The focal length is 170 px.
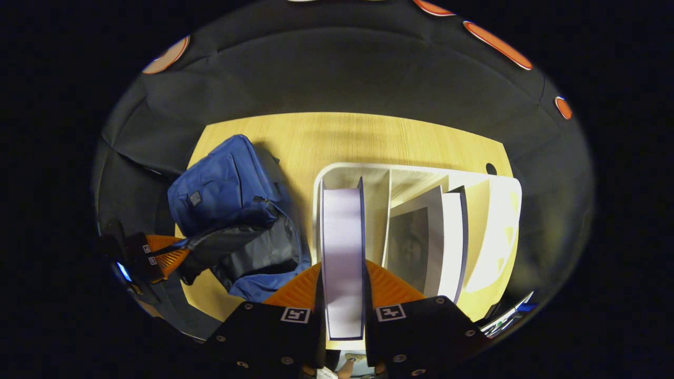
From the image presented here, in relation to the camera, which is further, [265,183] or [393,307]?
[265,183]

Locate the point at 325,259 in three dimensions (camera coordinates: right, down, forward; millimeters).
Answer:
(-9, 56, 119)

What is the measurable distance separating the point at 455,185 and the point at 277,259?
1.134 feet

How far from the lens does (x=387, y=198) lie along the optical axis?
197 mm

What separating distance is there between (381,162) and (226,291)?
59.9 centimetres

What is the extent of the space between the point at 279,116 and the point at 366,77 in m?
0.299

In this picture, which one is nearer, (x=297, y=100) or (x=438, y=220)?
(x=438, y=220)

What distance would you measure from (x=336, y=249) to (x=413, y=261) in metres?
0.105

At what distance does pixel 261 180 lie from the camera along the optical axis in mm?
293

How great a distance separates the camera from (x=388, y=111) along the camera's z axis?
0.379m

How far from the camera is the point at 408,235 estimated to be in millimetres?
191

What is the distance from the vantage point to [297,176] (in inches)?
15.72

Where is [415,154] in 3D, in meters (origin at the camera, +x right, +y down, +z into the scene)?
(0.203, -0.118, 0.396)

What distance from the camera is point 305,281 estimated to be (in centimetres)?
10.5

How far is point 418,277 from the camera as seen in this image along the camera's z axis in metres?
0.145

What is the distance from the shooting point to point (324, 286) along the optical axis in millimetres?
109

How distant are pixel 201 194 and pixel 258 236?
17.1cm

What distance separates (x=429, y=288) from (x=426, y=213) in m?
0.085

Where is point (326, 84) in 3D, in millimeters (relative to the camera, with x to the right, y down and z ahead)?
(-22, -256, 279)

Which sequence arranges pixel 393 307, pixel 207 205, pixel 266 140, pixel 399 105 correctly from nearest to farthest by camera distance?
pixel 393 307 < pixel 207 205 < pixel 399 105 < pixel 266 140

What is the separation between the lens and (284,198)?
0.322 m

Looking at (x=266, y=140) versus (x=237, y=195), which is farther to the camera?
(x=266, y=140)

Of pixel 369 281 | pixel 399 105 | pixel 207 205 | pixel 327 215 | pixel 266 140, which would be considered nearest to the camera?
pixel 369 281
